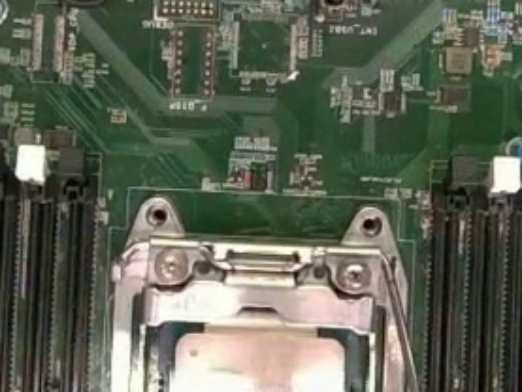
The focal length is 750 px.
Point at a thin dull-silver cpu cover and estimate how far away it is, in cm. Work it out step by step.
Location: (257, 272)
Opposite edges: (112, 338), (412, 352)
Size in the image = √((412 - 112)² + (352 - 338)²) = 300 px
True size ≈ 7.7 cm
Depth = focal length · true size / size in the image = 750 · 7.7 / 300 = 19.2 cm
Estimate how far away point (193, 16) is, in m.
0.198
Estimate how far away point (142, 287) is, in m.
0.190
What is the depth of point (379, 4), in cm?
19.8
